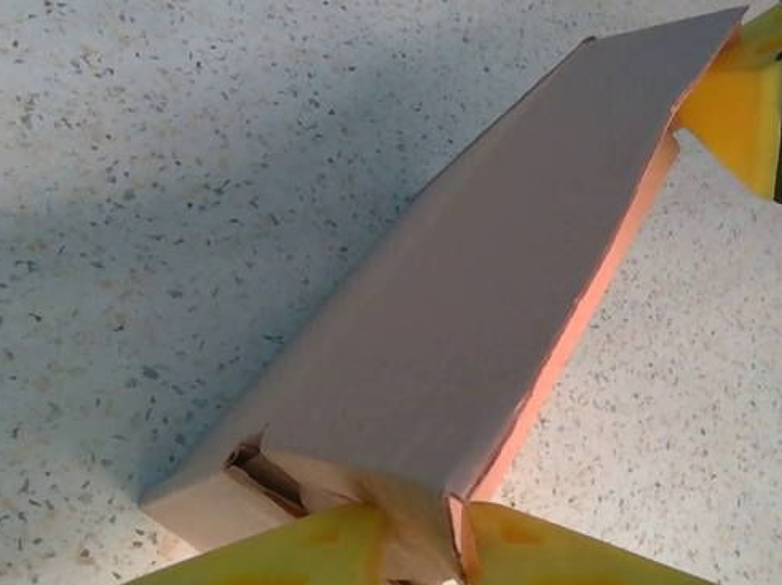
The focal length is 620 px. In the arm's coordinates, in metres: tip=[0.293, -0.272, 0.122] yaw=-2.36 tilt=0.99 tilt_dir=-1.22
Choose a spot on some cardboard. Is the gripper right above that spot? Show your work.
Cardboard: pixel (399, 405)
Spot straight below the gripper: (420, 533)
Gap right in the image ≈ -0.012 m
Gap up in the image ≈ 0.015 m
Image right, in the arm's axes = (cos(yaw), sin(yaw)) = (cos(-2.36), sin(-2.36)) = (-0.710, -0.704)
Image up, in the arm's axes = (-sin(yaw), cos(yaw)) = (0.704, -0.710)
Move = gap right × image right + gap up × image up = -0.012 × (-0.710, -0.704) + 0.015 × (0.704, -0.710) = (0.019, -0.002) m
Goal = tip + move = (0.293, -0.272) + (0.019, -0.002) = (0.312, -0.274) m
Distance to move = √(0.019² + (-0.002)²) = 0.019 m
Lined up (within 0.02 m)? 0.019 < 0.02, so yes
